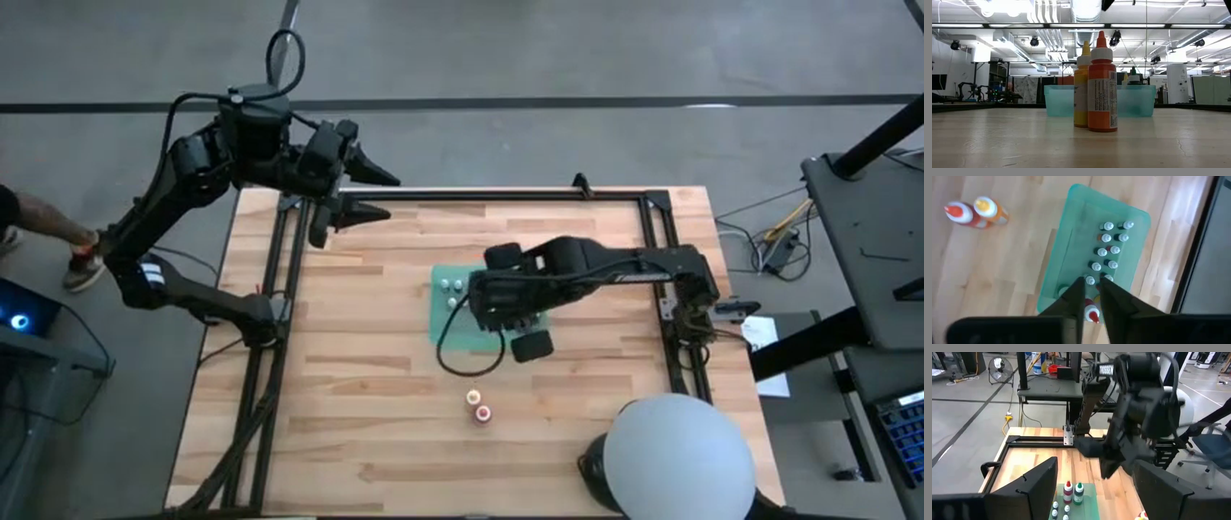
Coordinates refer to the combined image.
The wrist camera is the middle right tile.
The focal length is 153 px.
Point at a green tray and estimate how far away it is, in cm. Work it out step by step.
Pixel: (1072, 236)
Edge pixels: (1053, 246), (1135, 269)
Size in pixels = √((1135 − 1053)² + (269 − 246)²) = 85 px
Physical size ≈ 18.8 cm
Distance = focal length × physical size ÷ size in pixels = 153 × 18.8 ÷ 85 = 33.8 cm
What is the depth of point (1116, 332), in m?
0.076
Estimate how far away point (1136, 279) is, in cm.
41.3
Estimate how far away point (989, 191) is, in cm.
29.6
